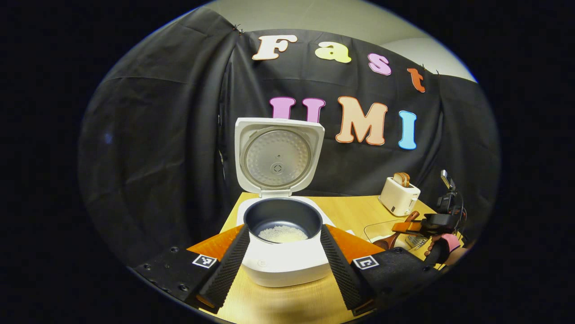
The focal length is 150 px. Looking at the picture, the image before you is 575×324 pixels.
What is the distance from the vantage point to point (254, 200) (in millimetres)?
389

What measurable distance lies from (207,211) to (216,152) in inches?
14.86

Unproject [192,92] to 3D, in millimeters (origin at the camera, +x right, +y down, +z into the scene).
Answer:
(-410, -361, 447)

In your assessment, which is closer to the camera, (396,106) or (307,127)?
(307,127)

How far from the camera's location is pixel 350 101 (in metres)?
0.653

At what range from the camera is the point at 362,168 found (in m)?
0.785

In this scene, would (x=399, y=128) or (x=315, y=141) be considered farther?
(x=399, y=128)

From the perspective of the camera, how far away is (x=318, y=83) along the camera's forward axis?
64.4cm

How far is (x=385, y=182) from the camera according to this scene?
2.526ft

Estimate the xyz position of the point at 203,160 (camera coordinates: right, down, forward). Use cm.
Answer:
(-41.1, -2.6, 62.6)

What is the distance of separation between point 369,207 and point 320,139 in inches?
20.86

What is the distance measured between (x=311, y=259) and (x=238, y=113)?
2.562ft

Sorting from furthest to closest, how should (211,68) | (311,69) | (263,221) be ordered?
(311,69) > (211,68) > (263,221)

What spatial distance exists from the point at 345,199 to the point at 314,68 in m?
0.841

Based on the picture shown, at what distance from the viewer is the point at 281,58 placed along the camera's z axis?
0.616 meters

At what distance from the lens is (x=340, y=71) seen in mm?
600

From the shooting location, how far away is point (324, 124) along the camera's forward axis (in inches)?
28.20

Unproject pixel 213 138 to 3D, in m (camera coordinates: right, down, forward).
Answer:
(-0.383, -0.156, 0.672)

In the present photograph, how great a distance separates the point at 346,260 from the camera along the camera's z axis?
0.070m

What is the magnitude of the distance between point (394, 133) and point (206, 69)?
1.142 m

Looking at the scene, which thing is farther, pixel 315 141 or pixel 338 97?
pixel 338 97

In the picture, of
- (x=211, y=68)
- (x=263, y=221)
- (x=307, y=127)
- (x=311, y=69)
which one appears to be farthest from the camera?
(x=311, y=69)

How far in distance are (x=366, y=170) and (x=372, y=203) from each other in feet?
0.787
